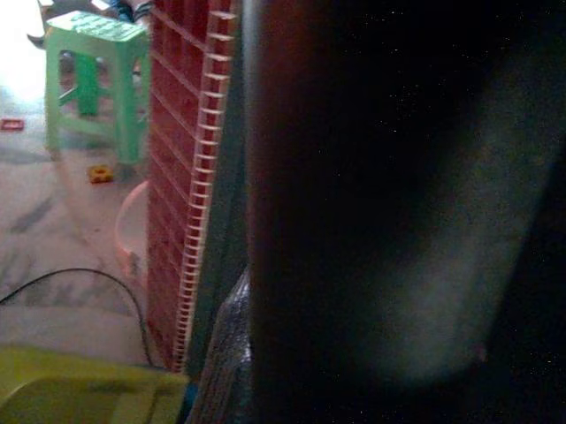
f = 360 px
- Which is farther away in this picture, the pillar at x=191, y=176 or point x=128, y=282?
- point x=128, y=282
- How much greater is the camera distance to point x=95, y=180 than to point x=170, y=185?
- 27.8 inches
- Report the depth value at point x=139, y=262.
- 36.0 inches
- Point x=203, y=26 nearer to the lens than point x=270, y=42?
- no
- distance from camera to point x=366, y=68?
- 1.8 inches
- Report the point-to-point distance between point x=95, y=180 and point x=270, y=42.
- 52.3 inches
